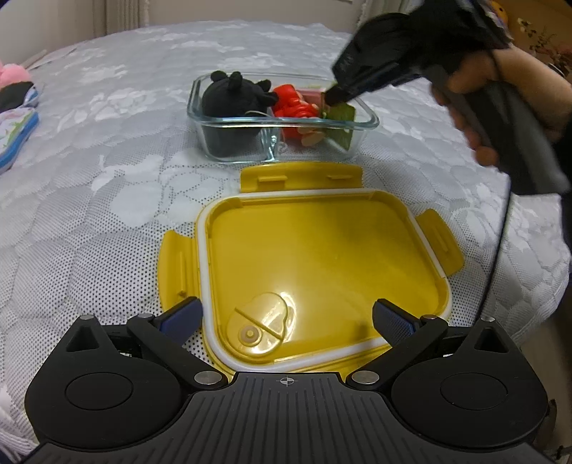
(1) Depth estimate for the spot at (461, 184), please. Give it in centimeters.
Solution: 30.7 centimeters
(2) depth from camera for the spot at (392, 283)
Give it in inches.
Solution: 7.4 inches
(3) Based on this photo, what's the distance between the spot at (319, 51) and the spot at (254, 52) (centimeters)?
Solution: 20.8 centimeters
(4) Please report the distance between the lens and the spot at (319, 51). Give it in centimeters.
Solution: 62.5 centimeters
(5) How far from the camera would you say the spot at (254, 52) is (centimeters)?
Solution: 53.4 centimeters
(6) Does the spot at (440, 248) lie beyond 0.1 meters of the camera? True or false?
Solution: true
